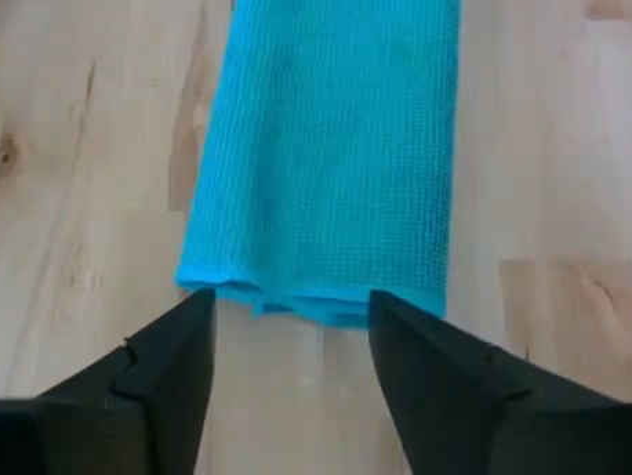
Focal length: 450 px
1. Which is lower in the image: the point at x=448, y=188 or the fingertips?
The fingertips.
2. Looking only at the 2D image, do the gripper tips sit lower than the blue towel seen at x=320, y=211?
Yes.
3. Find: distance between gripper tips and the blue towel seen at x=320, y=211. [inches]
Approximately 1.3 inches.
